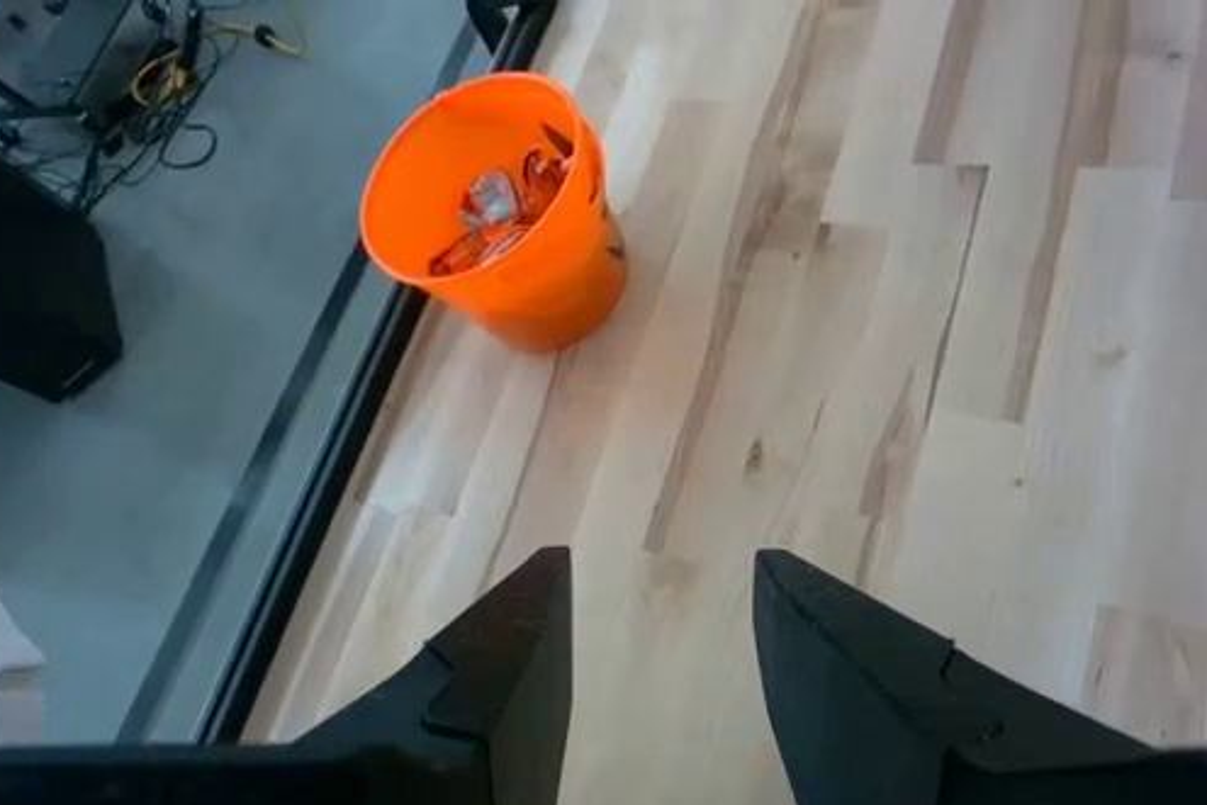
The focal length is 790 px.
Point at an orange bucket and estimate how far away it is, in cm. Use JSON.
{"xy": [541, 293], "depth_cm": 45.8}
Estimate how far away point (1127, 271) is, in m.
0.397
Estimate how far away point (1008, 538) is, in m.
0.374
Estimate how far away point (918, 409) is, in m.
0.414
